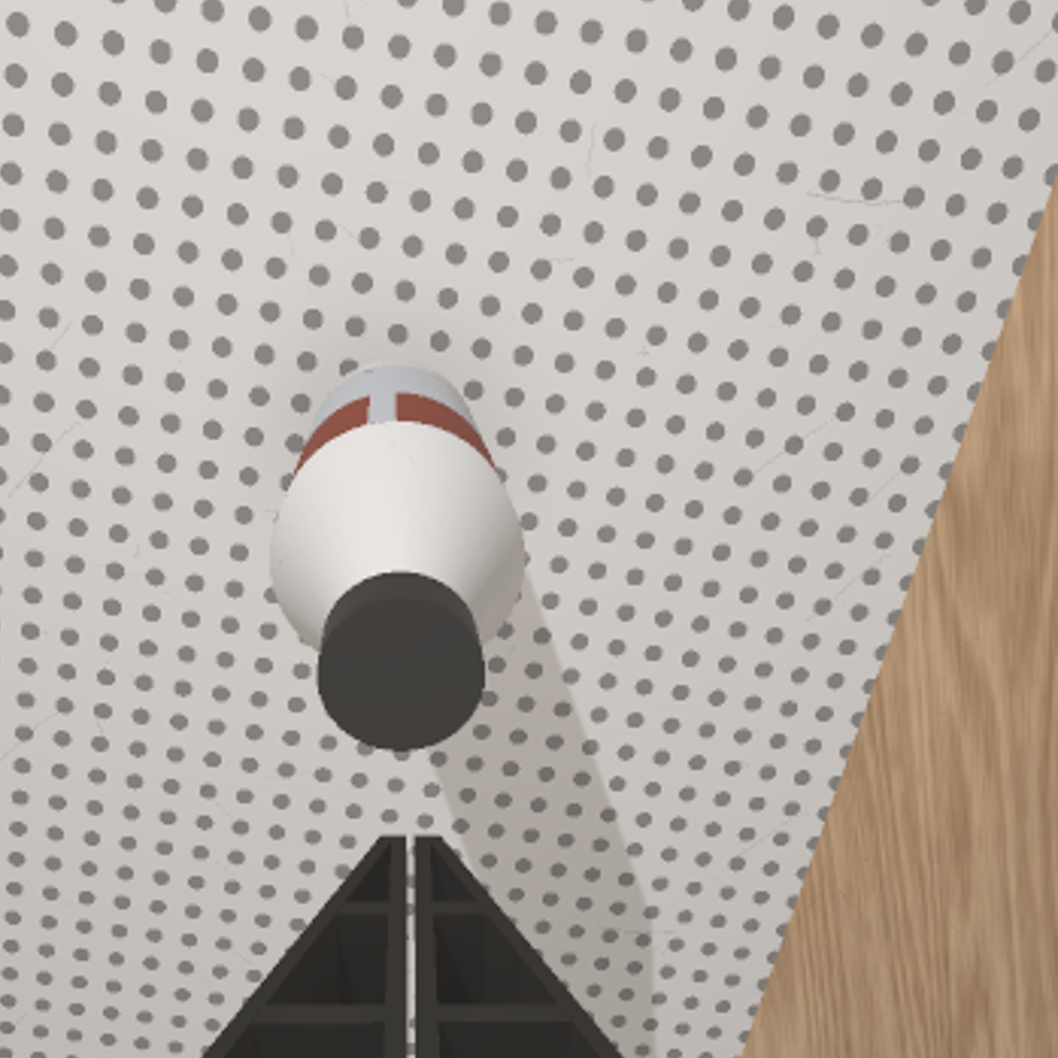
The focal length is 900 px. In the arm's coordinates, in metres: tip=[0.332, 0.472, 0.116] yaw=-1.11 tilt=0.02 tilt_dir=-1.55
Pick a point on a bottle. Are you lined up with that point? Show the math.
Bottle: at (398, 522)
Spot straight below the gripper: (403, 680)
Offset right in the picture ≈ 0.000 m
Offset up in the picture ≈ 0.019 m
Picture right, in the arm's axes = (cos(yaw), sin(yaw)) = (cos(-1.11), sin(-1.11)) = (0.445, -0.896)
Picture up, in the arm's axes = (-sin(yaw), cos(yaw)) = (0.896, 0.445)
Move = offset right × picture right + offset up × picture up = 0.000 × (0.445, -0.896) + 0.019 × (0.896, 0.445) = (0.017, 0.008) m
Target = tip + move = (0.332, 0.472) + (0.017, 0.008) = (0.349, 0.480) m
Distance to move = √(0.017² + 0.008²) = 0.019 m
Lined up (within 0.02 m)? 0.019 < 0.02, so yes
